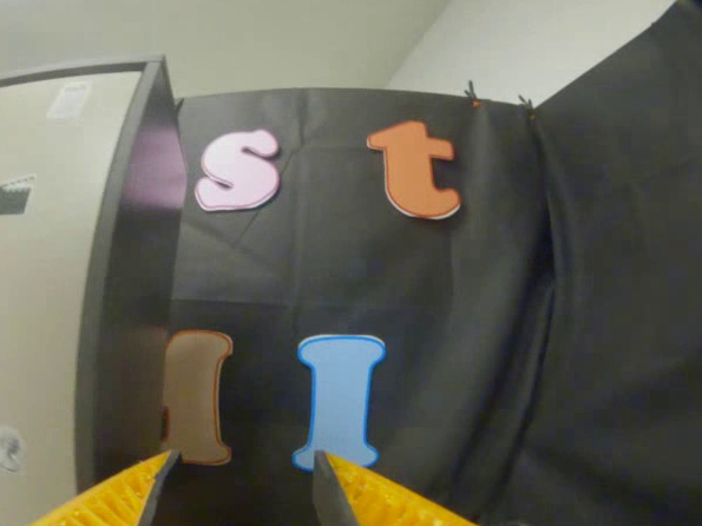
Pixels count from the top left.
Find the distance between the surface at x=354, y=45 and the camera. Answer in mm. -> 1683 mm
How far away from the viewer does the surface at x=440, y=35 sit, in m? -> 1.45 m
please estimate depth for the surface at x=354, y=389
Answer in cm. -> 71 cm
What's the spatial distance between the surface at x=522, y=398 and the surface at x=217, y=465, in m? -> 0.64 m
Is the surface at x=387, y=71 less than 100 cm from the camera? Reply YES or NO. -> NO
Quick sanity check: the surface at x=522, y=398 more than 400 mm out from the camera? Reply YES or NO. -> YES
